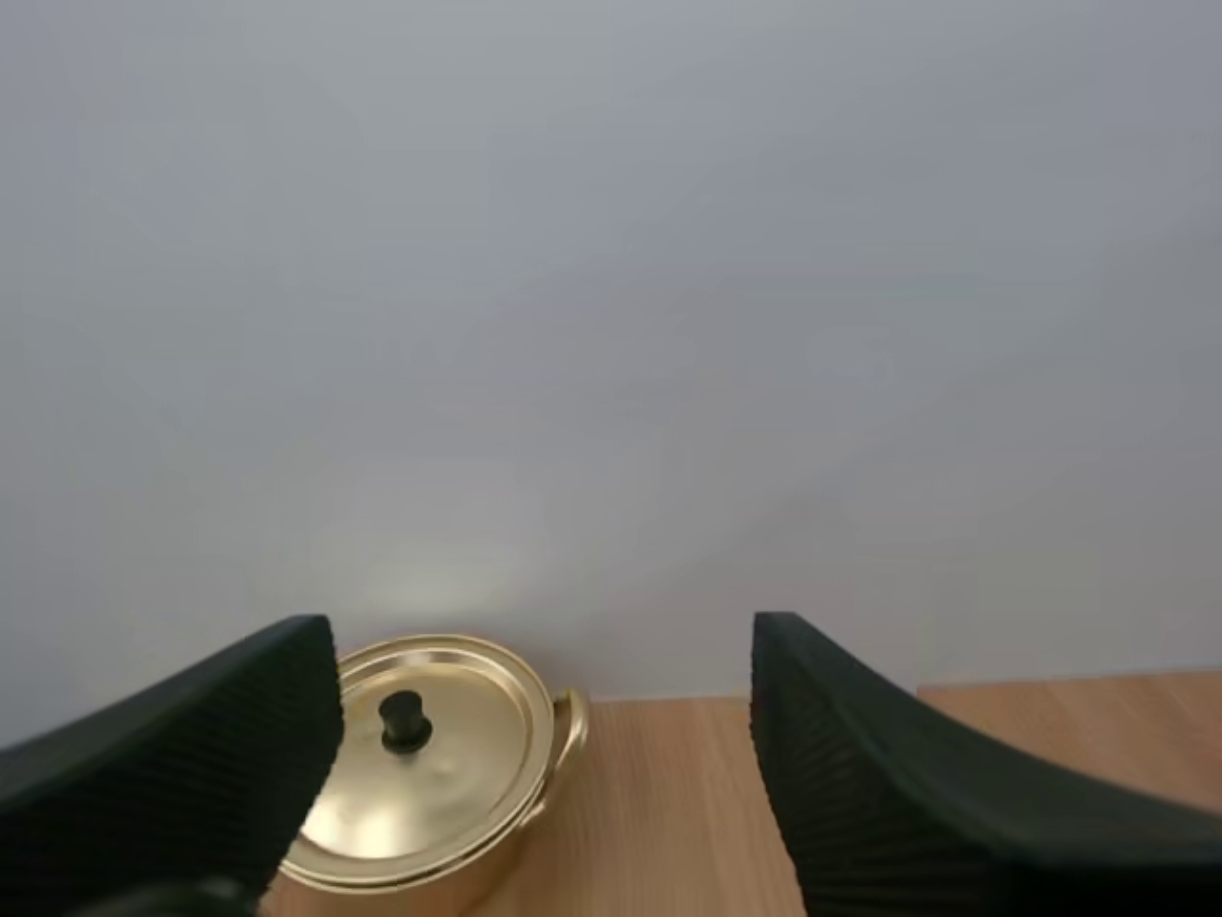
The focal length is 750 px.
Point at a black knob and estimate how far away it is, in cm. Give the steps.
Position in the image: (403, 719)
Edges: (402, 690), (409, 752)
Size in the image = sqrt((409 - 402)**2 + (752 - 690)**2) = 62 px
Actual size ~ 3.5 cm
Depth = focal length * actual size / size in the image = 750 * 3.5 / 62 = 42.3 cm
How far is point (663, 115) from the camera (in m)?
0.351
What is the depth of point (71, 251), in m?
0.366
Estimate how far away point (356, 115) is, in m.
0.344
